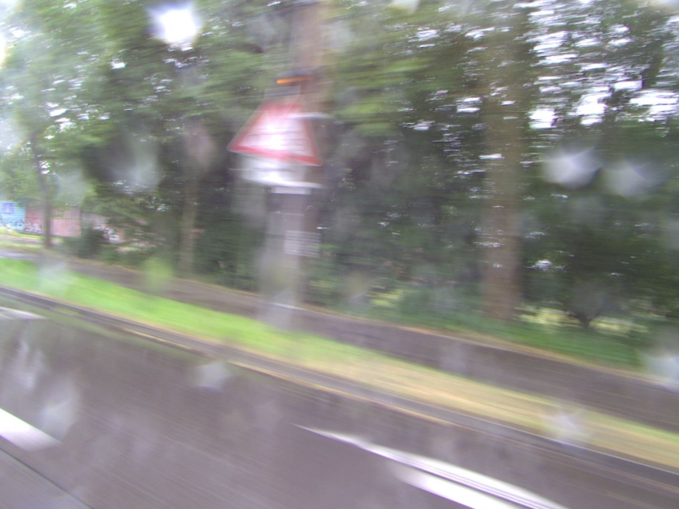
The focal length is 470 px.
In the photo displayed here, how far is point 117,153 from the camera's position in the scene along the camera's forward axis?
19315 millimetres

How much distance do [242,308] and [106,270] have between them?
35.8ft

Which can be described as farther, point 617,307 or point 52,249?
point 52,249

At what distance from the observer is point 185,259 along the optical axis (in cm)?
1872

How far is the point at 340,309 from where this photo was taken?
1385 cm

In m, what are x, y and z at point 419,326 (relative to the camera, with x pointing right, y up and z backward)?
(2.01, -1.75, -12.04)

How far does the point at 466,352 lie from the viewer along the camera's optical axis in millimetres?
9642

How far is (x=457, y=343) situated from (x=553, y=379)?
9.27 feet

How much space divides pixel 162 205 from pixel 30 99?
8.39 metres

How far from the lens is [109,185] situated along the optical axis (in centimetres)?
2449

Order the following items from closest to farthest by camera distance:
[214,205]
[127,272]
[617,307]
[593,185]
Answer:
[593,185], [617,307], [214,205], [127,272]

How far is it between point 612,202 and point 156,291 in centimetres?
1236

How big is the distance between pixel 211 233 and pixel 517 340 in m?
11.5

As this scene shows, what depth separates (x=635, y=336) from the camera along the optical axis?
10.1 meters

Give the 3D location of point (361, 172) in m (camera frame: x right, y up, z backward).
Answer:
(0.95, 3.51, -21.09)

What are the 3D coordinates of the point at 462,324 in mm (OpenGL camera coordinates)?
(2948, -1623, -11422)

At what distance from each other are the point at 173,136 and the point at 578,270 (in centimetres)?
2019

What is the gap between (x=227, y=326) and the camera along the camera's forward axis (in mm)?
8225

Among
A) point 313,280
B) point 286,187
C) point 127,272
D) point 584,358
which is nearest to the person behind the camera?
point 286,187

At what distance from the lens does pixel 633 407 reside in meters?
6.89

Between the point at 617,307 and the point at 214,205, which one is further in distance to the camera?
the point at 214,205

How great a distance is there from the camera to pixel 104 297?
9902mm

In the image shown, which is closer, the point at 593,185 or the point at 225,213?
the point at 593,185
